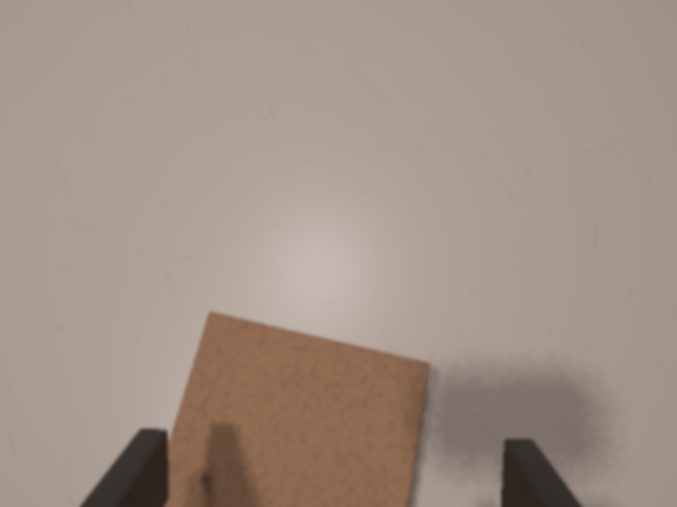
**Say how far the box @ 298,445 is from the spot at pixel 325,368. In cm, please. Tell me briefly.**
Between the box @ 298,445 and the spot at pixel 325,368, the distance is 2.9 cm.

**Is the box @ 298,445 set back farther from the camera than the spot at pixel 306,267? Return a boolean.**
False

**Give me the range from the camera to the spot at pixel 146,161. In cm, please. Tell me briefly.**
In this image, the depth of the spot at pixel 146,161 is roughly 26.1 cm.

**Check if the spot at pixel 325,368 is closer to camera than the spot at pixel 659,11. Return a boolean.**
True

